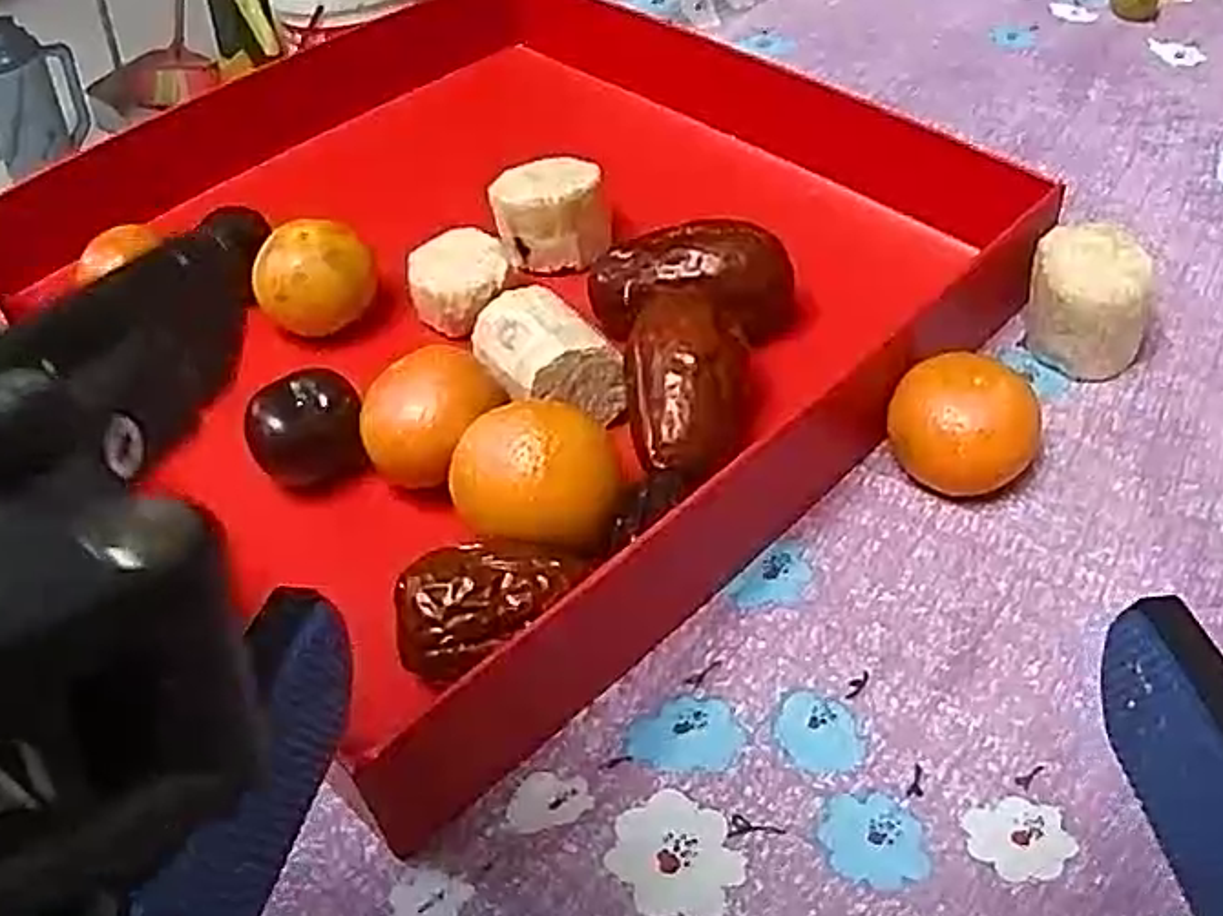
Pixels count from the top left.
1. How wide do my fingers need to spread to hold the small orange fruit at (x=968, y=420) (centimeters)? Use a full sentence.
Measured across, the small orange fruit at (x=968, y=420) comes to 3.5cm.
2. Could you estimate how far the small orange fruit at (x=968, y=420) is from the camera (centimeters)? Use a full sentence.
In this image, the depth of the small orange fruit at (x=968, y=420) is roughly 24.0cm.
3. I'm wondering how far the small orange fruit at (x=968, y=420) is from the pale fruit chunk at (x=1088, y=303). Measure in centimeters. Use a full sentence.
A string stretched from the pale fruit chunk at (x=1088, y=303) to the small orange fruit at (x=968, y=420) would measure 5.6cm.
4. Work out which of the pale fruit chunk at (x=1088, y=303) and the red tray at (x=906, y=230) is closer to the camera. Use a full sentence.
Between the pale fruit chunk at (x=1088, y=303) and the red tray at (x=906, y=230), the one that comes first in depth is the pale fruit chunk.
